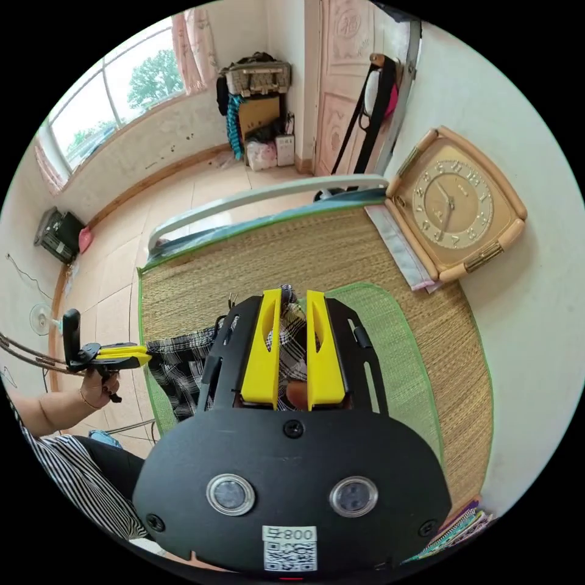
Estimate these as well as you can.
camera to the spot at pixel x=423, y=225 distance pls About 30.1 cm
